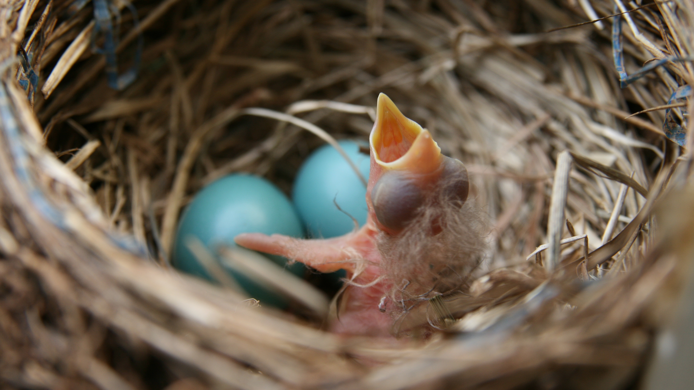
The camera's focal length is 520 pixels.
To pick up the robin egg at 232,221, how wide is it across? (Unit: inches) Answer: 0.9in
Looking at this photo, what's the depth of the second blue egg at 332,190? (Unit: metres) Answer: 0.097m
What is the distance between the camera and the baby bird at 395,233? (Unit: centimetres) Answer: 8.0cm
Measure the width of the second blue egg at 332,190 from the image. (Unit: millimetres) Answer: 19mm
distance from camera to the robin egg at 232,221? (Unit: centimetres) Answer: 9.2cm
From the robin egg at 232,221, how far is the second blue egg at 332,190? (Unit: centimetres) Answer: 1.9cm
